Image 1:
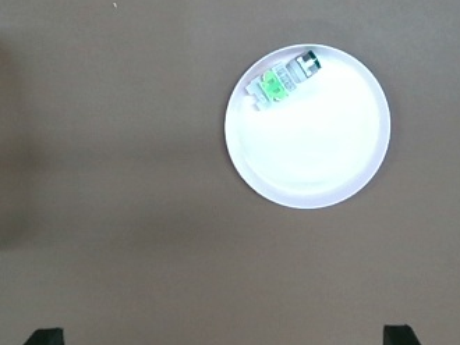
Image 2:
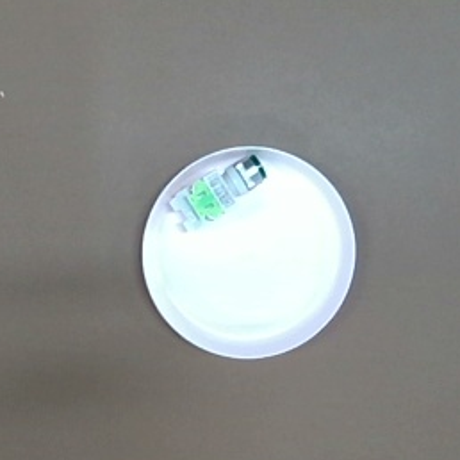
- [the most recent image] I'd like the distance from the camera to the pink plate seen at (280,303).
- 61.6 centimeters from the camera.
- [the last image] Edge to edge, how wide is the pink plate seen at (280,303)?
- Probably around 18.8 centimeters.
